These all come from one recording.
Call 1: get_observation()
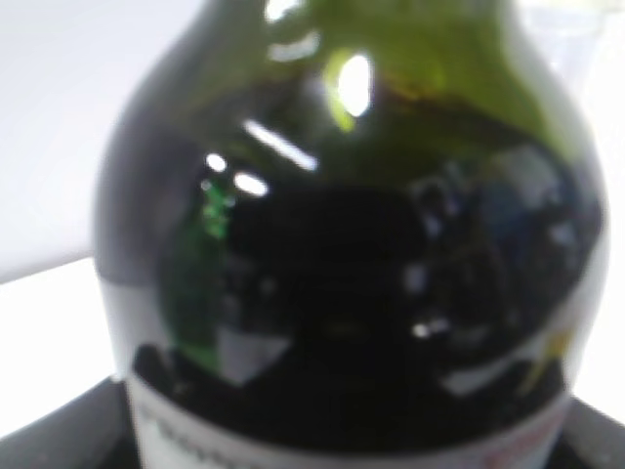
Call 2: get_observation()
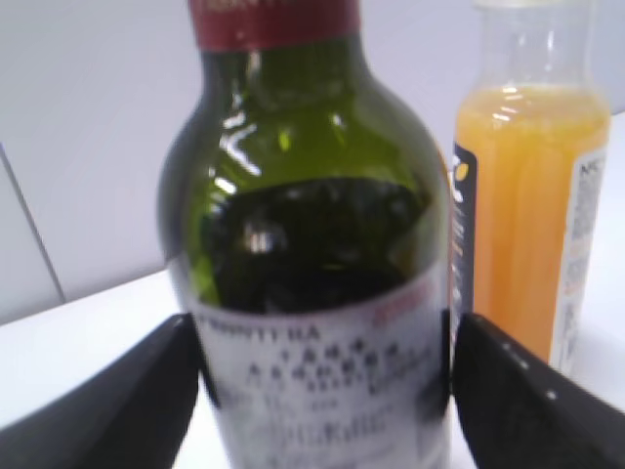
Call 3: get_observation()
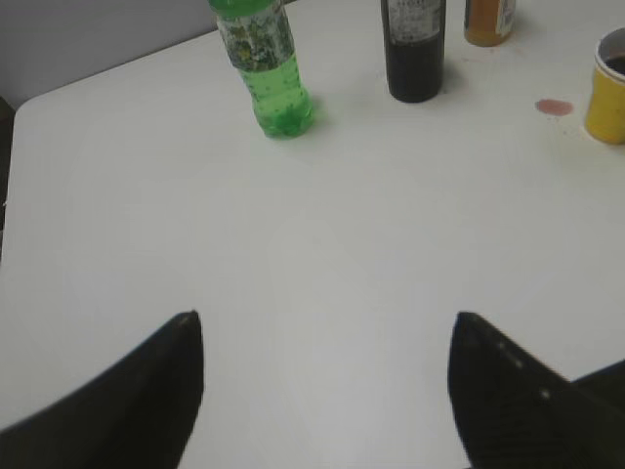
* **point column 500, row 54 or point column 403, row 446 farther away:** Point column 500, row 54.
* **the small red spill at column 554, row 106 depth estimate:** 431 mm.
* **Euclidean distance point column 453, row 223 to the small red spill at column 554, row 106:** 153 mm.
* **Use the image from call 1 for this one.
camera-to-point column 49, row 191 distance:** 273 mm.
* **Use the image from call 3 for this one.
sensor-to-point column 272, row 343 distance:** 355 mm.
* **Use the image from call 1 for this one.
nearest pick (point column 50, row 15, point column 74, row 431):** Point column 74, row 431.
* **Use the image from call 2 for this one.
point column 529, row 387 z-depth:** 84 mm.
